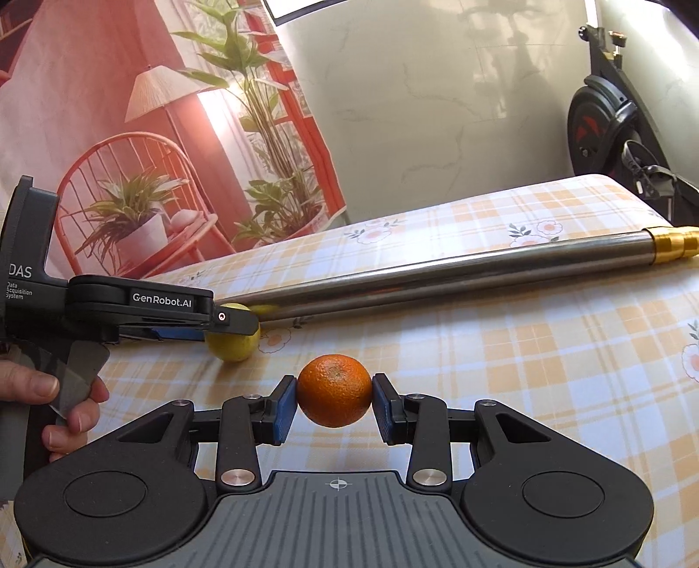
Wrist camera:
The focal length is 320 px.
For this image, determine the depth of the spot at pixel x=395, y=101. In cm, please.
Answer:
104.4 cm
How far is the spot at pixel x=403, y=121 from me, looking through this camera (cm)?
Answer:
108.6 cm
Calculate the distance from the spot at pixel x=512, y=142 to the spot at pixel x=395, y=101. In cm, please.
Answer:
49.4 cm
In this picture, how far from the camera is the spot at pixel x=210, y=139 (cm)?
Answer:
78.0 cm
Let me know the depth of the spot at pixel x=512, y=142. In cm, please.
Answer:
104.3 cm
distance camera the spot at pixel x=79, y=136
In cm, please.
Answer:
51.6 cm
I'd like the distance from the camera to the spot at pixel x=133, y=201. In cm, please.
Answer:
67.2 cm
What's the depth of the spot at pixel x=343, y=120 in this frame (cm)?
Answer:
111.9 cm
